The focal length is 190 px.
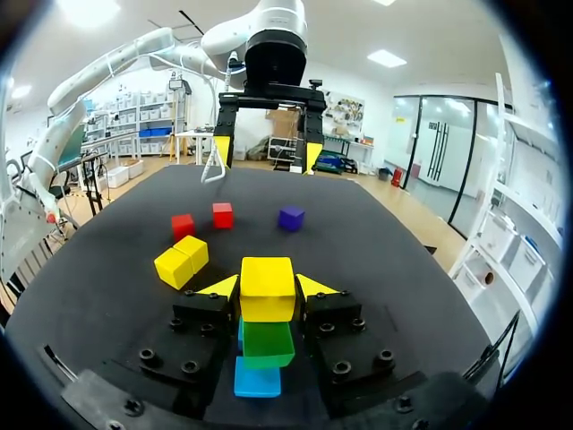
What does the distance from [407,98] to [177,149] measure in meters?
4.940

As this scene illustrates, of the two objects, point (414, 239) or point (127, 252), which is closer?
point (127, 252)

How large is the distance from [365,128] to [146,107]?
5345mm

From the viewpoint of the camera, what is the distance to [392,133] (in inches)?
154.33

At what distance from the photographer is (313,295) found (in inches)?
3.13

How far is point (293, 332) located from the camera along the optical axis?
150 mm

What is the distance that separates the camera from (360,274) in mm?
228

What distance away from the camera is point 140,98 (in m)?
3.157

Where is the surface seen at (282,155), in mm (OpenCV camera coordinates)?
(175, -1043, 3648)

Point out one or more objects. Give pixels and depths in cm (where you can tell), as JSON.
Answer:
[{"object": "purple cube", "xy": [290, 217], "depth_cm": 30.5}, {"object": "yellow cube", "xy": [267, 277], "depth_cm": 10.2}, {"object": "blue cube", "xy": [258, 379]}, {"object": "green cube", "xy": [269, 343]}, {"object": "table", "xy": [386, 268], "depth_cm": 24.0}]

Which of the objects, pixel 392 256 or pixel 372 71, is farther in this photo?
pixel 372 71

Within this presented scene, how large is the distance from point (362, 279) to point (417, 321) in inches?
3.96

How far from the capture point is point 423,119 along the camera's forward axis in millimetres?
2844

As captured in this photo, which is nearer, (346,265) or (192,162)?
(346,265)

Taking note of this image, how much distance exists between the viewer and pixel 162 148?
12.142 ft

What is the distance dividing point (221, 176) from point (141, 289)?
38.3cm

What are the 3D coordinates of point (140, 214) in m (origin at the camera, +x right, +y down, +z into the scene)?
(-0.251, 0.012, 0.293)

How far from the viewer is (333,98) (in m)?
3.703
